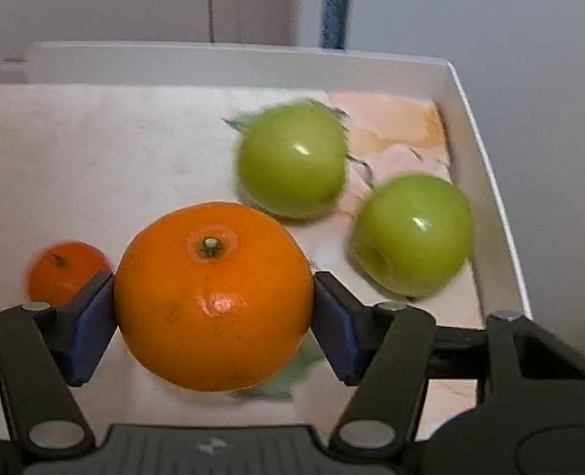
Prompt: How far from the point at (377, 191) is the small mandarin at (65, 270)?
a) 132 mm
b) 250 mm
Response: a) 132 mm

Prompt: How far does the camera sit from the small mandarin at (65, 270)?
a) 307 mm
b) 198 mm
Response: b) 198 mm

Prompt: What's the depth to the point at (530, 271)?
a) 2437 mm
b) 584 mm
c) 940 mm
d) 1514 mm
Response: b) 584 mm

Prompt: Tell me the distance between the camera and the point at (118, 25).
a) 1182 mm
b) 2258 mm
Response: a) 1182 mm

